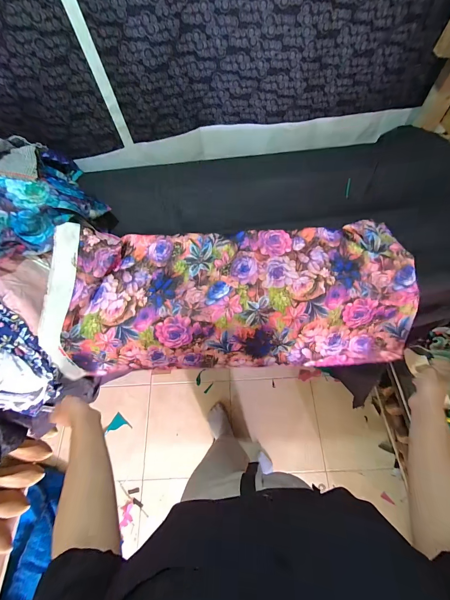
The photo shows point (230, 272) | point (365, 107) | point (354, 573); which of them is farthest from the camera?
point (365, 107)

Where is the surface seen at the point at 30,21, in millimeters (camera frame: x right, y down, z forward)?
(-413, -591, 559)

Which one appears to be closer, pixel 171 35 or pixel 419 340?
pixel 171 35

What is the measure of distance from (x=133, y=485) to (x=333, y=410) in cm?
96.9

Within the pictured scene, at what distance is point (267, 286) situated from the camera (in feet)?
1.719

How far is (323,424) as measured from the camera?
122.4 centimetres

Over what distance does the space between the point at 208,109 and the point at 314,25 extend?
32.4cm

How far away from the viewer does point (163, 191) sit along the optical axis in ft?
2.261

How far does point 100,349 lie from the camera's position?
1.762 feet

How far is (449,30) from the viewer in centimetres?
57.9

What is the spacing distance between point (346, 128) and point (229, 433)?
1.283m

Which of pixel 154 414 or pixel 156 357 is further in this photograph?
pixel 154 414

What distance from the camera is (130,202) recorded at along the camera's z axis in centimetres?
67.0

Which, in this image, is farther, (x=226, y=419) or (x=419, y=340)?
(x=226, y=419)

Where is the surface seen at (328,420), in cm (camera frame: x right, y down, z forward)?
(48.8, 57.1, 122.6)

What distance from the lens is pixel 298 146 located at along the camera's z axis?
891 mm

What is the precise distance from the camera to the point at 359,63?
709 millimetres

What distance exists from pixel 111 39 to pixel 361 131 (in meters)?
0.771

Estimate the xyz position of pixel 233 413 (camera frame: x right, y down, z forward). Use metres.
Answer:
(0.041, 0.549, 1.265)

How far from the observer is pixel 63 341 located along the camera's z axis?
0.514 metres

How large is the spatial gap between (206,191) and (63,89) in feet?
1.450

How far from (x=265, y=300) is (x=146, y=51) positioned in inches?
26.64

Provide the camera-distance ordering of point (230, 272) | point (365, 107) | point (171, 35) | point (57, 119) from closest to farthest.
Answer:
point (230, 272) < point (171, 35) < point (57, 119) < point (365, 107)
